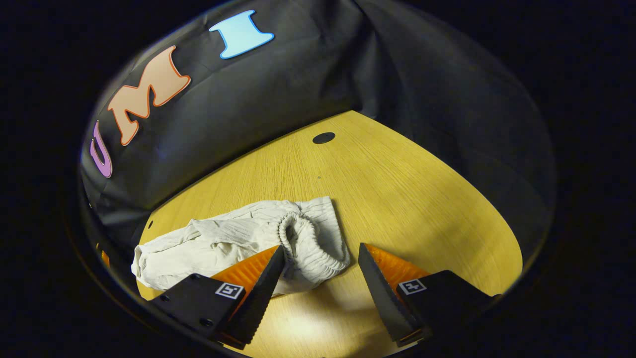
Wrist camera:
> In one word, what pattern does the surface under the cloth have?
Woodgrain
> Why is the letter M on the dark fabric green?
It isn't green; it's orange.
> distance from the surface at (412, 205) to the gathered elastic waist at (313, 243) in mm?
131 mm
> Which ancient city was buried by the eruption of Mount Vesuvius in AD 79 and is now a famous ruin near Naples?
The city was Pompeii.
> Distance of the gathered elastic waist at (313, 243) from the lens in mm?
137 mm
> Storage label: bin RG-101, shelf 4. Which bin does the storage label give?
The label gives bin RG-101.
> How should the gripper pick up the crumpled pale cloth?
Pinch a raised fold of the fabric gently and lift it slowly so it doesn't snag.
